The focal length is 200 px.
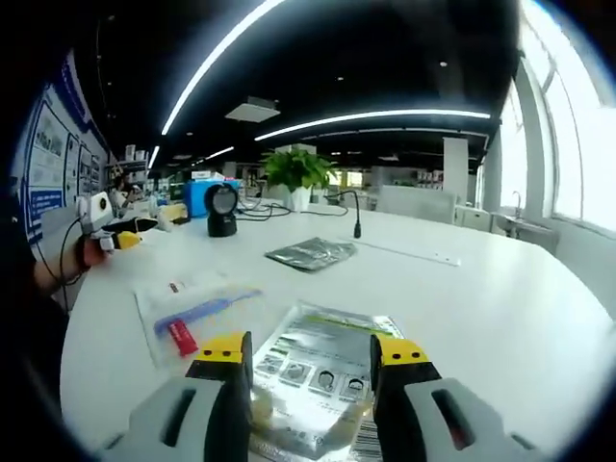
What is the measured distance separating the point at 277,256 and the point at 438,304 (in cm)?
27.0

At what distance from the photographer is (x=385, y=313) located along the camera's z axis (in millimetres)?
205

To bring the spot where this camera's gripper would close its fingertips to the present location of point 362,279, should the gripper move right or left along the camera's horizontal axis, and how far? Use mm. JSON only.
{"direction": "right", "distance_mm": 50}

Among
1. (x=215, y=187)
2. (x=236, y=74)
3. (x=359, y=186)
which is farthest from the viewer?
(x=359, y=186)

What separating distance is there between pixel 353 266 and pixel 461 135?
17.713ft

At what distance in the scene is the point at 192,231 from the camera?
526 millimetres

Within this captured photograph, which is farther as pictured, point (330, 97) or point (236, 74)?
point (330, 97)

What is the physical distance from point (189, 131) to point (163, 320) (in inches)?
237.19

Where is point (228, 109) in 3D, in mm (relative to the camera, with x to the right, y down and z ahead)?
(-1972, -2776, 3432)

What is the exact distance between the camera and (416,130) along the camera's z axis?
401.6 cm

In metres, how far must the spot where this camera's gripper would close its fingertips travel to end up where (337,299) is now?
0.11

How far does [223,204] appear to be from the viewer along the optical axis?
46.7 cm

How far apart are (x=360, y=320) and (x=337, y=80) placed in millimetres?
3567

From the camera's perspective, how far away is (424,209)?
965 mm

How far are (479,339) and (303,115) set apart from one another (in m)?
4.83

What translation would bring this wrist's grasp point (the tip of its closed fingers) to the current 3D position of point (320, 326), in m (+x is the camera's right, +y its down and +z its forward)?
(-0.011, 0.027, 0.051)

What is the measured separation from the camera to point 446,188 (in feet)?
14.01

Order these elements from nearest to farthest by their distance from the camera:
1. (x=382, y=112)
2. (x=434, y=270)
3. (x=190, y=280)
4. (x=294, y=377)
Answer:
(x=294, y=377)
(x=190, y=280)
(x=434, y=270)
(x=382, y=112)

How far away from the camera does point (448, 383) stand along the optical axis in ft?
0.16

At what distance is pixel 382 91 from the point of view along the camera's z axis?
8.985 feet

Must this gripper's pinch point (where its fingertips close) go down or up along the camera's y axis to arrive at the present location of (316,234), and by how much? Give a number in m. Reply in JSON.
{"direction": "up", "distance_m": 0.065}

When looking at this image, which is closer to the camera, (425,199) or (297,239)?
(297,239)

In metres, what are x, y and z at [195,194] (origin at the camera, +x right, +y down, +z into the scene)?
(-0.483, -0.168, 0.676)

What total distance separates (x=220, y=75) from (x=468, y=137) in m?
5.38

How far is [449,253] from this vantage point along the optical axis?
0.41 meters

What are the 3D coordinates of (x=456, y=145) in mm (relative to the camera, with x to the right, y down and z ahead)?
(3450, -2334, 3931)
